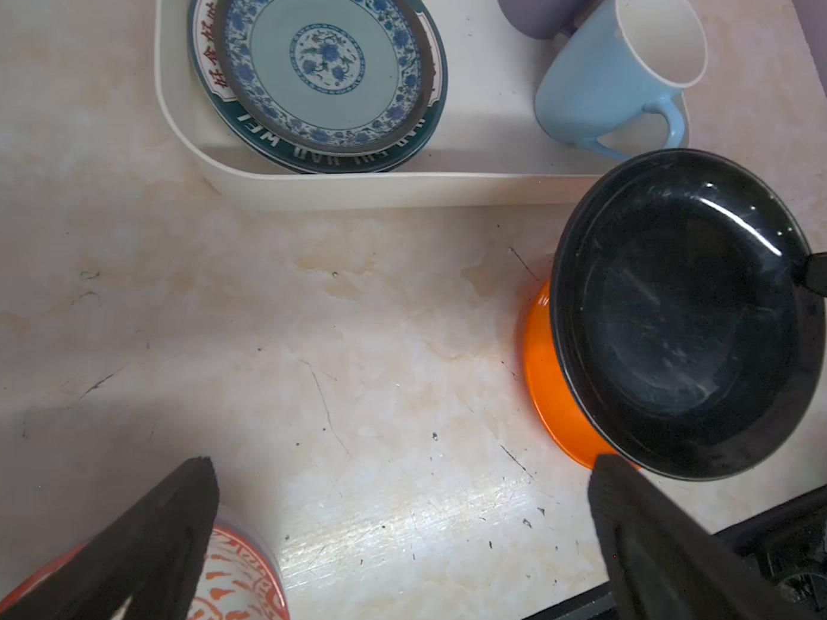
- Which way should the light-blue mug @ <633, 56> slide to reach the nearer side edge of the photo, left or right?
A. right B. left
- A
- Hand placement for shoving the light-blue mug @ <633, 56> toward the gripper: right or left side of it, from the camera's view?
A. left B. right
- B
